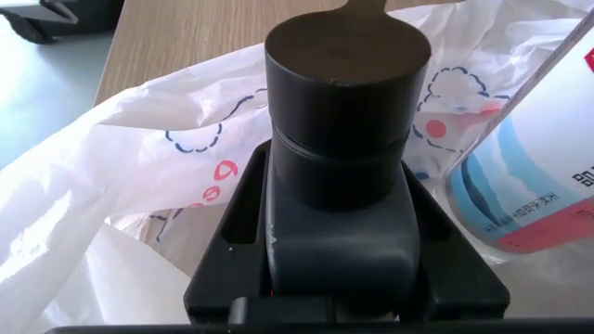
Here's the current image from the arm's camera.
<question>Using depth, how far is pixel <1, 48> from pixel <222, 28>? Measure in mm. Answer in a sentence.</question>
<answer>From pixel <1, 48> to pixel <222, 28> it is 1789 millimeters.</answer>
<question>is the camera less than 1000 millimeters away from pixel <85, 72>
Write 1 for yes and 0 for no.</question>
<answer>0</answer>
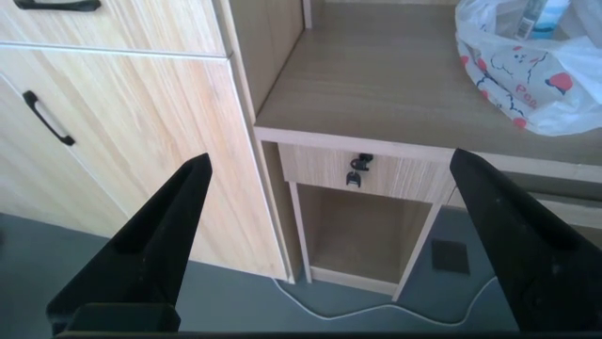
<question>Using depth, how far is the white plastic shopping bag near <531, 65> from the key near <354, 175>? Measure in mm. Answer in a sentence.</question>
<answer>From the white plastic shopping bag near <531, 65> to the key near <354, 175> it is 280 millimeters.</answer>
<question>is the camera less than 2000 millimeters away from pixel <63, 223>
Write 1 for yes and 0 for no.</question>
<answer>1</answer>
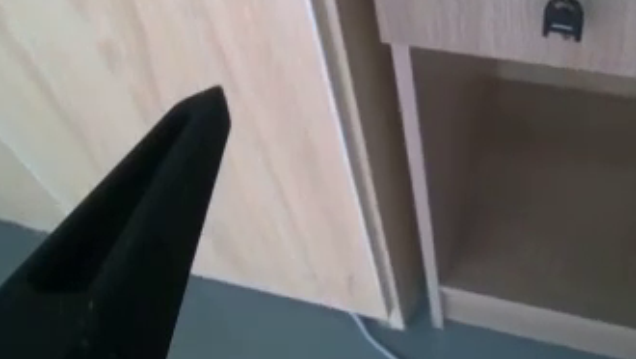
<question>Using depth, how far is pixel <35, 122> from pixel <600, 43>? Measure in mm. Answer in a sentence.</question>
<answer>From pixel <35, 122> to pixel <600, 43> it is 589 millimeters.</answer>
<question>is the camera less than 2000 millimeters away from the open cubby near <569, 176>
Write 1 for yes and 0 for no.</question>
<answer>1</answer>
